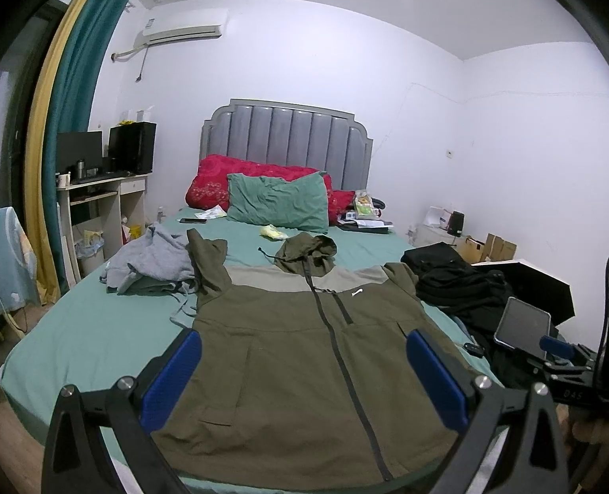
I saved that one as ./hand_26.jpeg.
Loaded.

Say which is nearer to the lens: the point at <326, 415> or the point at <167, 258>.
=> point at <326, 415>
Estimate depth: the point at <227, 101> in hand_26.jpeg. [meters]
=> 1.82
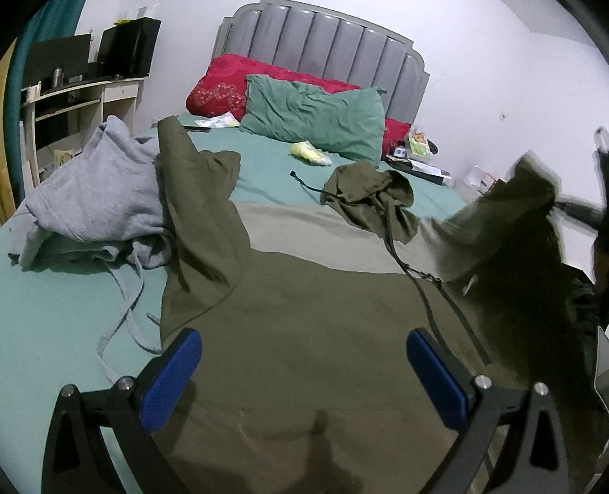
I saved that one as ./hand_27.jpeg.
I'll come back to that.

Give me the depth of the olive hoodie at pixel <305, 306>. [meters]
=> 0.24
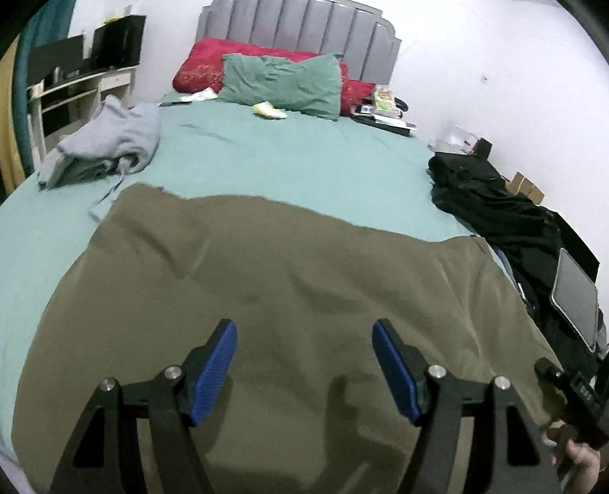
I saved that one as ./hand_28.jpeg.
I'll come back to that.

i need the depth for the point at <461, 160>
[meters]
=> 0.61
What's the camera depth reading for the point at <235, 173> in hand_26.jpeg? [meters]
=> 1.58
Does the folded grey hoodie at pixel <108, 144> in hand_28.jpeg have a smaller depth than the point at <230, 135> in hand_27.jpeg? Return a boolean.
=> true
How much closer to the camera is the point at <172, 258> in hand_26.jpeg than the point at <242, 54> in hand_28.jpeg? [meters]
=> 0.43
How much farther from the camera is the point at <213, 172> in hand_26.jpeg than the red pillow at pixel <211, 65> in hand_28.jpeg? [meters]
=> 0.58
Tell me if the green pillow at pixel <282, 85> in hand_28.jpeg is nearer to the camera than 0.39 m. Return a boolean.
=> false
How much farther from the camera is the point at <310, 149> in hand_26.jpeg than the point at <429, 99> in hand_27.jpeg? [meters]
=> 0.51
